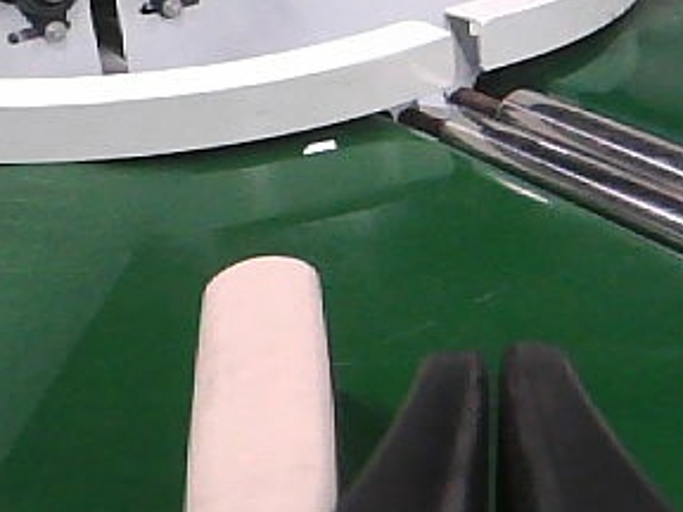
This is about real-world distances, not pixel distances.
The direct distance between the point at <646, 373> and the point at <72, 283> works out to 9.6 in.
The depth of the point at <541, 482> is 3.5 in.
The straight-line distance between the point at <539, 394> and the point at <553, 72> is 24.8 in.
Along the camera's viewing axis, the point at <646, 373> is 16.4 in out.
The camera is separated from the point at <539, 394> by 4.2 in.
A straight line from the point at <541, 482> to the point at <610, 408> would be 12.7 in long.
